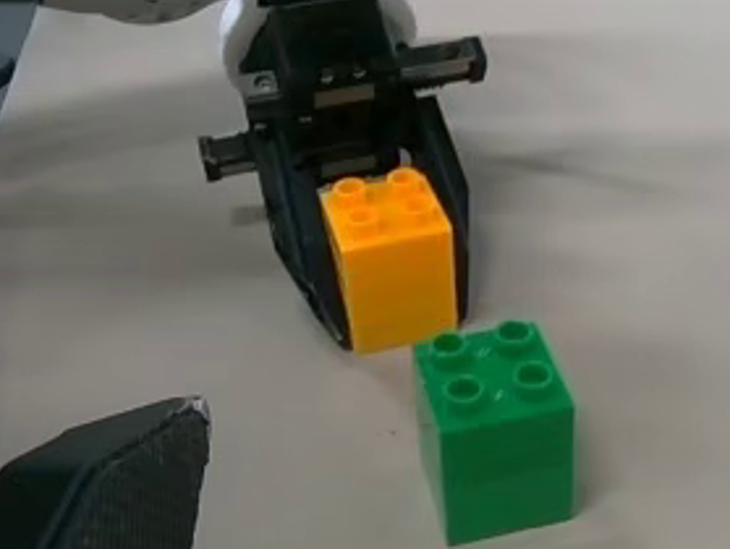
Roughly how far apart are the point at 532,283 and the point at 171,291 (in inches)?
4.39

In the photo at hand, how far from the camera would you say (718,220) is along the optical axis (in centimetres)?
32.8

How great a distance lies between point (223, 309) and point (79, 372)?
0.045 metres

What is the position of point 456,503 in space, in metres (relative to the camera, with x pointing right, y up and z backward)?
(0.021, -0.051, -0.228)

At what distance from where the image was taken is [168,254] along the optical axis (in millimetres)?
345

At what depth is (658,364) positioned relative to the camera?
0.275 meters

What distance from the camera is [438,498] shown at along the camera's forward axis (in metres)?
0.236

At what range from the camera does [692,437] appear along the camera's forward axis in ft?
0.831

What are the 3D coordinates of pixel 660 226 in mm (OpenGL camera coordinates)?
(96, 15, -328)

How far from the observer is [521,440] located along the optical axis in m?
0.220

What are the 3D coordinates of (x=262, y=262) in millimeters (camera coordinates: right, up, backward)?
(-31, 3, -335)

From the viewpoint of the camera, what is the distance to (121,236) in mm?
358

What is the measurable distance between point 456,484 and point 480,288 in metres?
0.098

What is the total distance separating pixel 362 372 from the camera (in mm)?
286

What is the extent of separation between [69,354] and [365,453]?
0.100m

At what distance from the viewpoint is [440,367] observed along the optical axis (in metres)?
0.229
